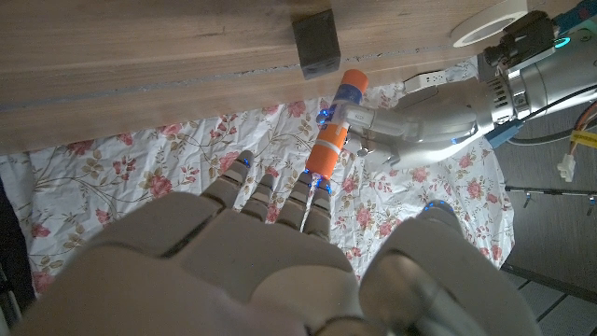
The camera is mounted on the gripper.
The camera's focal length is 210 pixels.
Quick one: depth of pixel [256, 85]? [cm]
45.1
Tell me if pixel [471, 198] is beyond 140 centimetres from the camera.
no
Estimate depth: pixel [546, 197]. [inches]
57.9
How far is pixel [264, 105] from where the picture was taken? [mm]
611
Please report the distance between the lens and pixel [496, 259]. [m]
0.920
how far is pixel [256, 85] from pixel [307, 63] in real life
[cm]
21.0
